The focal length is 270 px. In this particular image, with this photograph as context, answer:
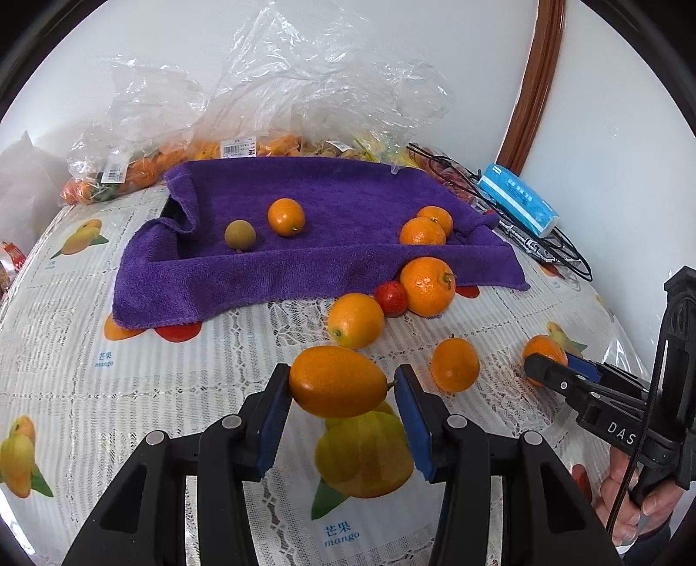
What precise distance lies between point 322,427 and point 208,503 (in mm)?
92

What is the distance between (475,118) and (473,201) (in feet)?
1.051

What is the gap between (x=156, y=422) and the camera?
10.8cm

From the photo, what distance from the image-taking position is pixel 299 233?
0.784ft

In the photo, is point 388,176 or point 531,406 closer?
point 531,406

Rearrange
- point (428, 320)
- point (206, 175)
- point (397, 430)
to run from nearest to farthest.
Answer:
1. point (397, 430)
2. point (428, 320)
3. point (206, 175)

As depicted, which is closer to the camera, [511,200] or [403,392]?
[403,392]

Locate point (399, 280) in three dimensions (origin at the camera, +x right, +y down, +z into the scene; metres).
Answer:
(0.042, -0.016, 0.195)

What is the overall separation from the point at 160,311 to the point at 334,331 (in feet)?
0.383

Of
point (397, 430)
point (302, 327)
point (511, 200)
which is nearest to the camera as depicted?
point (397, 430)

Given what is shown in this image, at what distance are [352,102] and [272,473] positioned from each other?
15.45 inches

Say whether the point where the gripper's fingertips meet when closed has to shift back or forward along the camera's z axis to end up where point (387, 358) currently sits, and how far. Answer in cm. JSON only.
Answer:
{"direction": "forward", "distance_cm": 3.9}

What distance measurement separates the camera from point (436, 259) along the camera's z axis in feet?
0.617

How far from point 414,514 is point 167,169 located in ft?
1.517

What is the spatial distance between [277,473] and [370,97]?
37.5cm

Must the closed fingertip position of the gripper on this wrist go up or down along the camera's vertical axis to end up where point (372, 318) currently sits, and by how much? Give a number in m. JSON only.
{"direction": "up", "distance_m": 0.025}

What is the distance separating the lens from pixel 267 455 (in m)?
0.072

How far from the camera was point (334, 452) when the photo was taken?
12.1 cm

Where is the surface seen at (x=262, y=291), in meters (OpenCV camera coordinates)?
(-0.053, -0.007, 0.170)

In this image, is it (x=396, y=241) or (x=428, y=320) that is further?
(x=396, y=241)

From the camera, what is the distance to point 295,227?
0.219m

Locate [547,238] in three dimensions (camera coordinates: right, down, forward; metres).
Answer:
(0.403, -0.125, 0.404)

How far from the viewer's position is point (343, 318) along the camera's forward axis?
155 mm

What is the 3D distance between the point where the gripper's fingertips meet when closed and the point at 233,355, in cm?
6.8

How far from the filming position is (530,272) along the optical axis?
0.299m

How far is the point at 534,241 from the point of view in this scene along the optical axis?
33.1 cm

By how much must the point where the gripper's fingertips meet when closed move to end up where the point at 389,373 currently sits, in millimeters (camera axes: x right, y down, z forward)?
(29, 10, 31)
